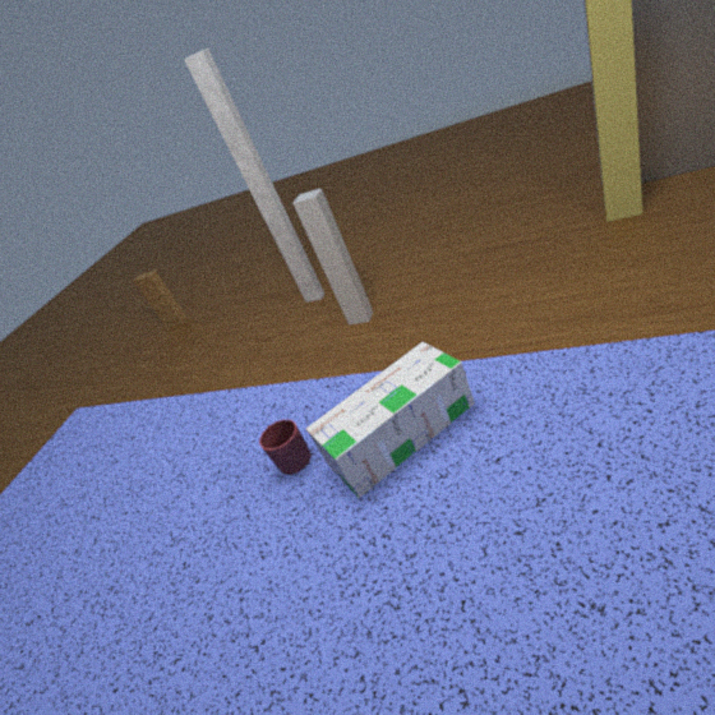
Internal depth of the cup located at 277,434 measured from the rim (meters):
0.058 m
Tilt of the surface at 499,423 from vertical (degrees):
90°
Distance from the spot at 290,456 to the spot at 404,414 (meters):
0.189 m
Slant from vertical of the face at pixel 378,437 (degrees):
1°
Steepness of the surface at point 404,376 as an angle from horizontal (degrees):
0°
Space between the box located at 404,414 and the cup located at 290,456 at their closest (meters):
0.034 m
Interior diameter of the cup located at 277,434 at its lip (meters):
0.057 m
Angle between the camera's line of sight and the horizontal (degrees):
34°
